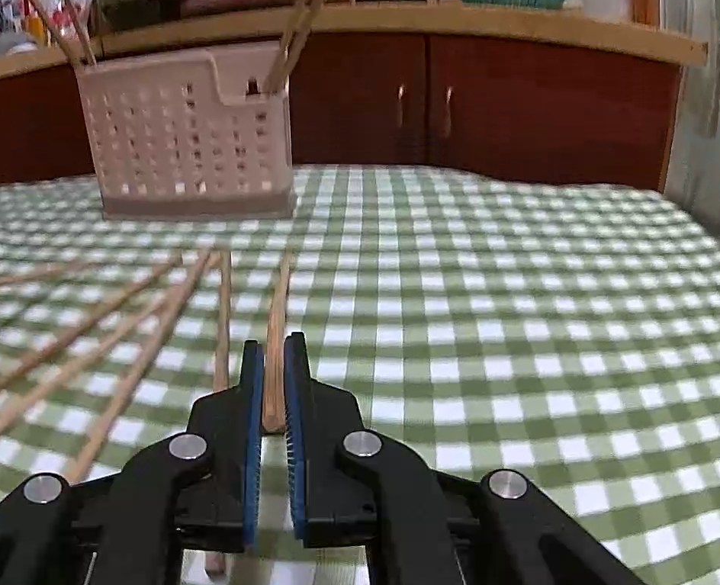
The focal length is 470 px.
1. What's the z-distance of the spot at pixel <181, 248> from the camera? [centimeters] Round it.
35 centimeters
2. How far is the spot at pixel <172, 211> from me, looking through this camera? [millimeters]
384 millimeters
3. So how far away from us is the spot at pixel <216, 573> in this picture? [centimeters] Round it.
14 centimeters
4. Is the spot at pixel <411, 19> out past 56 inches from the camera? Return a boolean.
false
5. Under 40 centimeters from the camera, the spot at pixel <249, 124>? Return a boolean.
true
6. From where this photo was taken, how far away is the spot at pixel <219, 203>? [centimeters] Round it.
38 centimeters
